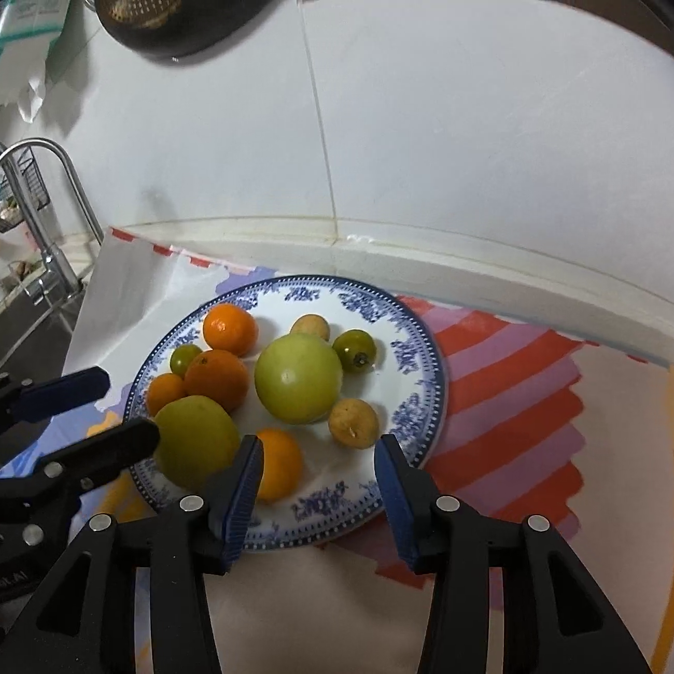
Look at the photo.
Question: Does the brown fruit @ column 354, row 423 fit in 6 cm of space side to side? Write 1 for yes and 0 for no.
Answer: 1

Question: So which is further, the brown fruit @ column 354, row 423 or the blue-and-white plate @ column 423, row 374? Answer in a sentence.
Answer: Given the brown fruit @ column 354, row 423 and the blue-and-white plate @ column 423, row 374, the farther one from the lens is the blue-and-white plate.

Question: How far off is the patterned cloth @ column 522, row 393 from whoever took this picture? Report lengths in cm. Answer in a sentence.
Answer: The depth of the patterned cloth @ column 522, row 393 is 17.4 cm.

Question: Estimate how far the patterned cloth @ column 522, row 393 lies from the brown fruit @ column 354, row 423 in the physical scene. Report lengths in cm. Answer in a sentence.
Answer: distance from the brown fruit @ column 354, row 423 to the patterned cloth @ column 522, row 393 is roughly 11.5 cm

